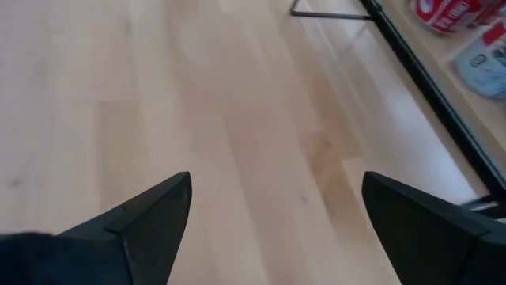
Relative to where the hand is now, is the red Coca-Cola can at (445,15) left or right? right
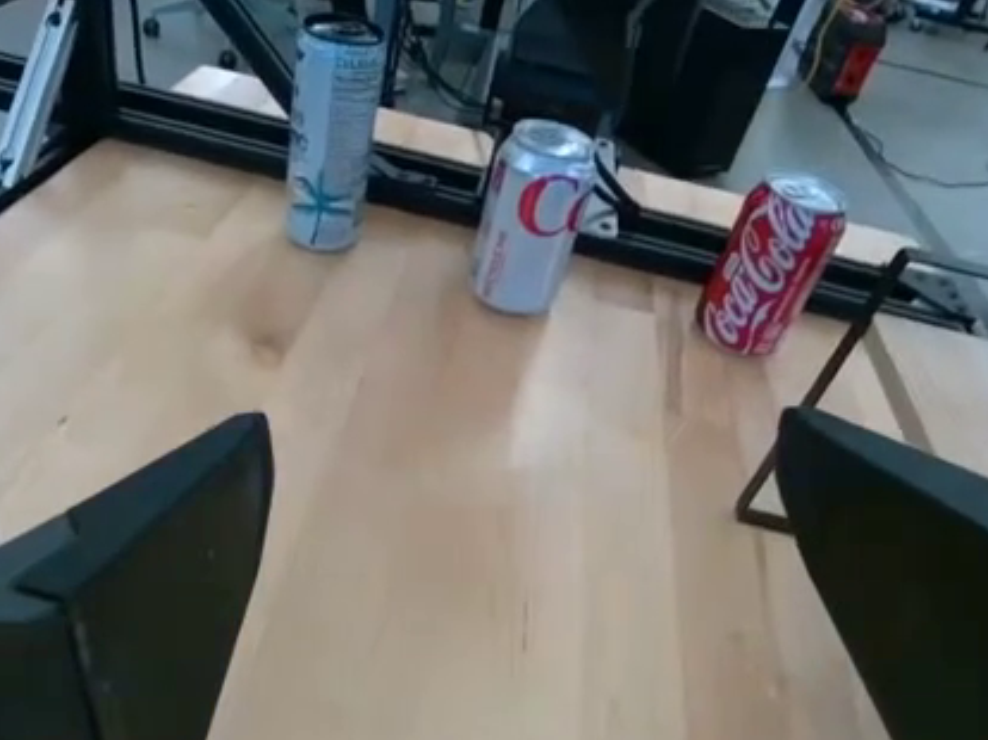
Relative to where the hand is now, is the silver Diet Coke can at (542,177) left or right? right
